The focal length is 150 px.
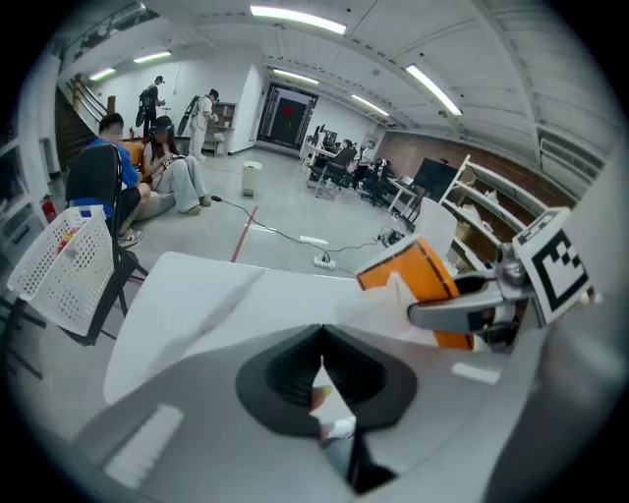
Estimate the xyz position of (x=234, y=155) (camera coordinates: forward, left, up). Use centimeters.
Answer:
(310.1, 215.6, 244.7)

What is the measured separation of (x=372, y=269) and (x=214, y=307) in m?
0.410

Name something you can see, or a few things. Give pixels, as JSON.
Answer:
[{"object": "small pale scrap", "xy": [342, 427]}]

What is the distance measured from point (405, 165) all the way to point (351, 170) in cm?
212.8

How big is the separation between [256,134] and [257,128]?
259 mm

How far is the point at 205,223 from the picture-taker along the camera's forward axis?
3.713 feet

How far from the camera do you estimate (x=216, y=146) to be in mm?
2604

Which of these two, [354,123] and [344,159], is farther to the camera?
[354,123]

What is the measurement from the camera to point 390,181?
11.945 ft

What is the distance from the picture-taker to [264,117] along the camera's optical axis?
4246 millimetres

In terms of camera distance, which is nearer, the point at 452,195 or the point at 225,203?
the point at 225,203

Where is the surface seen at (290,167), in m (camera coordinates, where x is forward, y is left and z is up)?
(3.624, 0.761, 2.246)

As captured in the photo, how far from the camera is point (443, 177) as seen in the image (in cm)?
244.4

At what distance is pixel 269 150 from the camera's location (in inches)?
183.46

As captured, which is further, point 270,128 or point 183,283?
point 270,128

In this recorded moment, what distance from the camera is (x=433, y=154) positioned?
9.724ft

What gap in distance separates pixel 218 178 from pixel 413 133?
5.452 m

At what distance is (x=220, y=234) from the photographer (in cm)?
111.3
